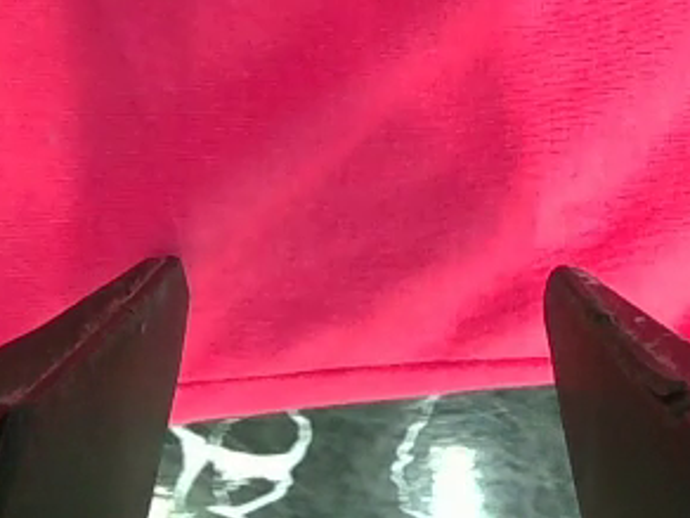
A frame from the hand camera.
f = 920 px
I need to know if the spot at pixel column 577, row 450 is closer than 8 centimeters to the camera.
nope

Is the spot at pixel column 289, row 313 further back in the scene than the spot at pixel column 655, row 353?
yep

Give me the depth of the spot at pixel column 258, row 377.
about 17.6 centimeters

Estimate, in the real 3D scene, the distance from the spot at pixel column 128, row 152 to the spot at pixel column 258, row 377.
about 5.0 centimeters

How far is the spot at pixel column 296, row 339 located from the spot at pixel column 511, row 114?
about 5.7 centimeters

